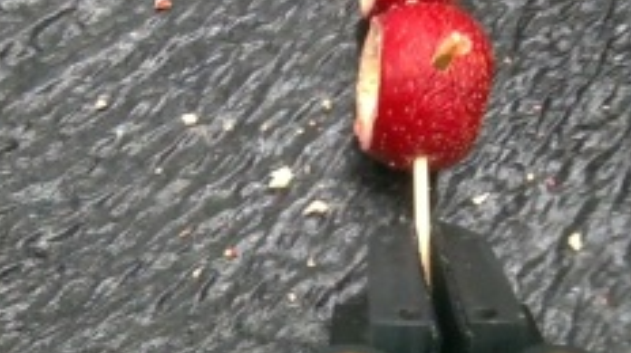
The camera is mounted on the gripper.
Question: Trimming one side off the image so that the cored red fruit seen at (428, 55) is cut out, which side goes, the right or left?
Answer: right

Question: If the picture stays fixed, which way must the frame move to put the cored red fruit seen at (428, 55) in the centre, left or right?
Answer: right

